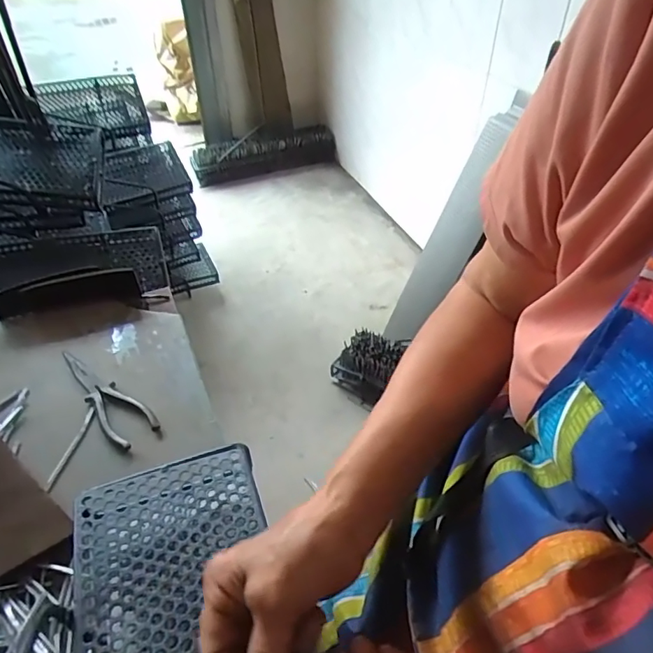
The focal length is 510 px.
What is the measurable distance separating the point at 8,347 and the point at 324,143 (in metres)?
1.824

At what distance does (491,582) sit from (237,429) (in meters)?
0.964

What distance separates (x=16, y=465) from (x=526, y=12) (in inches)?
48.28

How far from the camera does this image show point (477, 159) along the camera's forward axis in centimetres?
112.7

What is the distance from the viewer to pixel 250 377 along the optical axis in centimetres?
129.7

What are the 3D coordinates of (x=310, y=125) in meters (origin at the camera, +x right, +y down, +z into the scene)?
(-0.073, -0.887, 2.239)

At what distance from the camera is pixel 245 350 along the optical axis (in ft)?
4.385

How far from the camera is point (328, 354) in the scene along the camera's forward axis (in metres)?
1.357

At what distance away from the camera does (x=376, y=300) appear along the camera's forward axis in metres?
1.520

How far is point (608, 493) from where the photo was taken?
0.219 metres

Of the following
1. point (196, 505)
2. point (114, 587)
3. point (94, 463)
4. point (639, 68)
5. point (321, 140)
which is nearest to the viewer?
point (639, 68)

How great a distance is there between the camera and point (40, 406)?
593 millimetres

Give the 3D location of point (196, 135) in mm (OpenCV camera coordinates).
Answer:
(-664, -979, 2598)

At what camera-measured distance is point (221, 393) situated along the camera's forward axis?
1.264 m

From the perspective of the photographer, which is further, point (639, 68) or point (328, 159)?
point (328, 159)

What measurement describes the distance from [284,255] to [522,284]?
1391 millimetres

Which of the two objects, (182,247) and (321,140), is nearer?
(182,247)

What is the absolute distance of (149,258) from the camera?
2.922ft

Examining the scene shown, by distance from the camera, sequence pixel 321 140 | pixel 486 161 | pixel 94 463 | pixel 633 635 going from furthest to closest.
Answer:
pixel 321 140 → pixel 486 161 → pixel 94 463 → pixel 633 635

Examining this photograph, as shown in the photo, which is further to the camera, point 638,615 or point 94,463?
point 94,463

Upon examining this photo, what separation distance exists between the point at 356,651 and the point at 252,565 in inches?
3.23

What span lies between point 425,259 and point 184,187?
640 millimetres

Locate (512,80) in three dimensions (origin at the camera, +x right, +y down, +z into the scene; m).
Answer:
(0.421, -0.557, 1.146)
